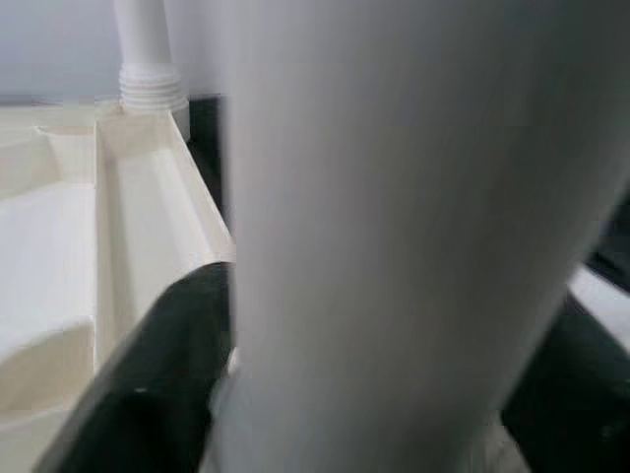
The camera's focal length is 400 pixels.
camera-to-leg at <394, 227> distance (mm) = 50
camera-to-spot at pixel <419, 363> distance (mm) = 60
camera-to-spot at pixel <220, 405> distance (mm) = 69
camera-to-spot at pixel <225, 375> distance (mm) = 70
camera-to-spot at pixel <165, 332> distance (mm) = 64
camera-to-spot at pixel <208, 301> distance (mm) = 73
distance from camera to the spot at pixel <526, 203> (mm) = 50
